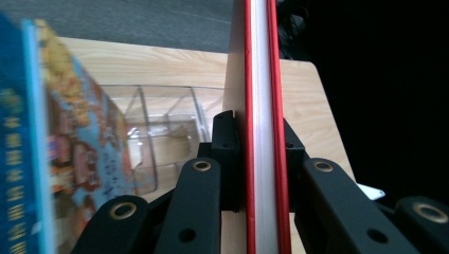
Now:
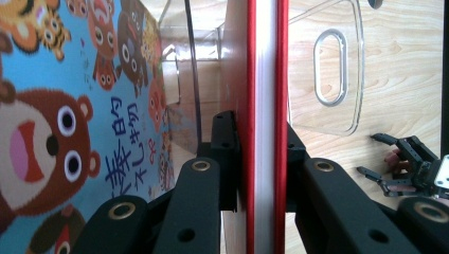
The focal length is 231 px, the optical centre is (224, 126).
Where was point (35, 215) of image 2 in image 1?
[82, 190]
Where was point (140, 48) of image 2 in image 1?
[115, 129]
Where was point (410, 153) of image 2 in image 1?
hidden
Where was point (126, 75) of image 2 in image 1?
[110, 143]
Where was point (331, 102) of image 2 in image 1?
hidden
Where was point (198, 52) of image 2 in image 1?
[154, 131]
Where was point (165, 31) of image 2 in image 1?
[129, 119]
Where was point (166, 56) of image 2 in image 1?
[131, 135]
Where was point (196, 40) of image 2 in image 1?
[151, 123]
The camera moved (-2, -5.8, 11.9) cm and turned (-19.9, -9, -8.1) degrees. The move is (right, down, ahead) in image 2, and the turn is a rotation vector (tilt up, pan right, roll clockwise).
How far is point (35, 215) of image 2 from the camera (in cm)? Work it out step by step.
In image 1: (82, 190)
Lens distortion: small
With the camera's turn undone = (82, 190) rotated by (19.9, 9, 8.1) degrees = (129, 90)
Shift in y = 90 - 215 = -125 px
Pixels from centre = 90 - 126 = -36 px
Depth = (focal length * move down - pixels from centre * move ahead) / shift = (231 * (-5.8) - (-36) * 11.9) / (-125) = (-1339.8 - (-428.4)) / (-125) = -911.4 / (-125) = 7.3 cm
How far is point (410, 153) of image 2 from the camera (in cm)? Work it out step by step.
In image 1: hidden, so can't triangulate
Depth by eye: about 41.9 cm
